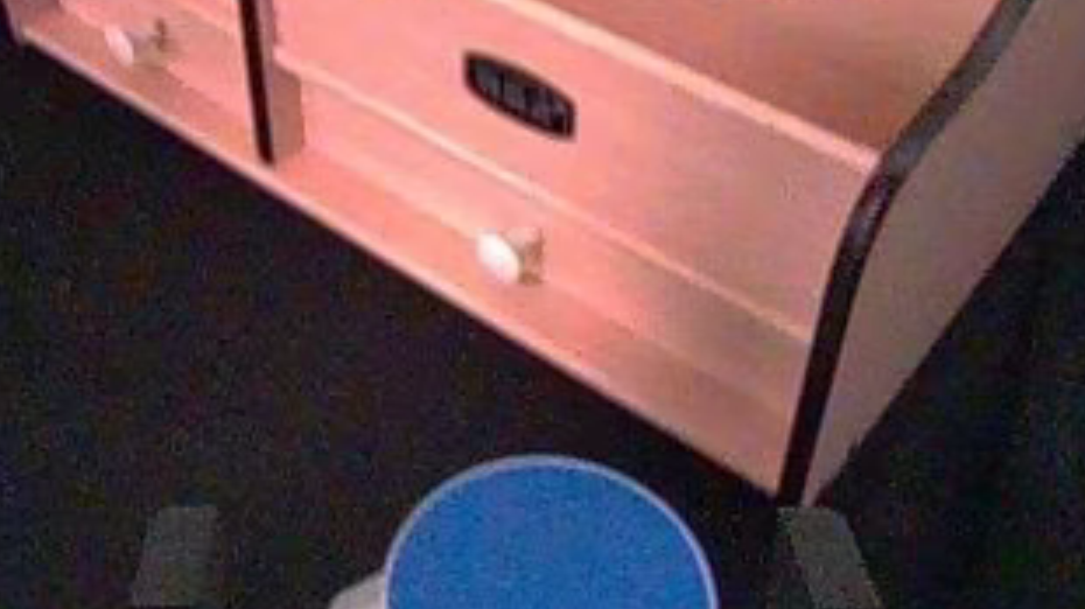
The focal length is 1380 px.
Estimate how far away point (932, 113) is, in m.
0.248
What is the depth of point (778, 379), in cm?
29.8
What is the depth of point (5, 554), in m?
0.292
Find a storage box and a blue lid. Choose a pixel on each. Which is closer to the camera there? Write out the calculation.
Storage box: pixel (708, 117), depth ≈ 26.7 cm
Blue lid: pixel (554, 607), depth ≈ 21.8 cm
Depths: 21.8 < 26.7
Closer to the camera: blue lid
